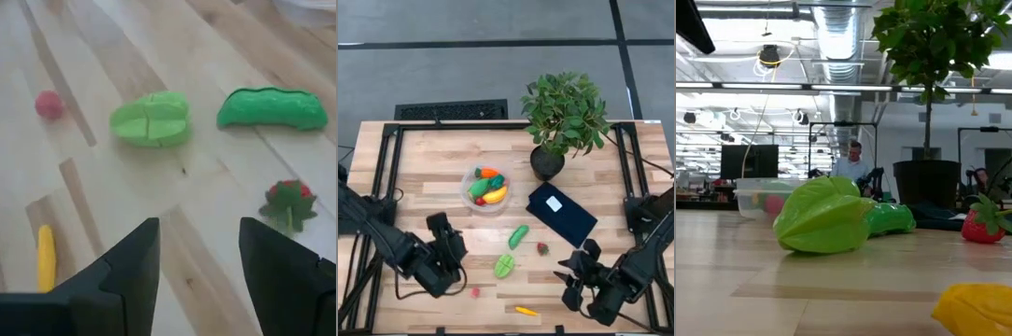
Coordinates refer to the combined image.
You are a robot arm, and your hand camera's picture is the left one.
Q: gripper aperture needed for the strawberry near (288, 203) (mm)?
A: 34 mm
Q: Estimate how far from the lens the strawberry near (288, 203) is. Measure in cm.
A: 22.5 cm
